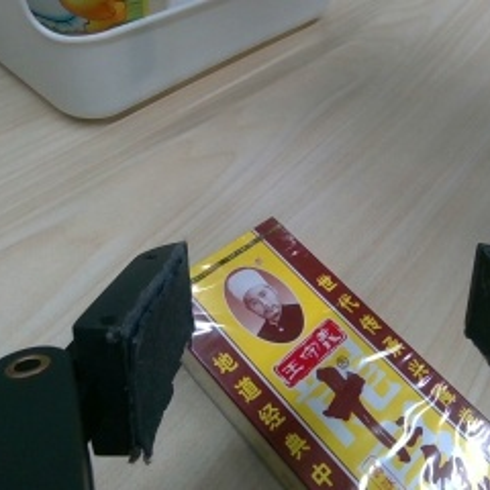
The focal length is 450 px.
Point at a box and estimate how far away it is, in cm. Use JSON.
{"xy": [354, 419], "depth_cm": 13.7}
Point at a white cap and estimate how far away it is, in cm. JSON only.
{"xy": [246, 280], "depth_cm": 15.9}
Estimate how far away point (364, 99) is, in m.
0.28
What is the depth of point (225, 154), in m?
0.23
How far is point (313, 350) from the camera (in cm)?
14.8
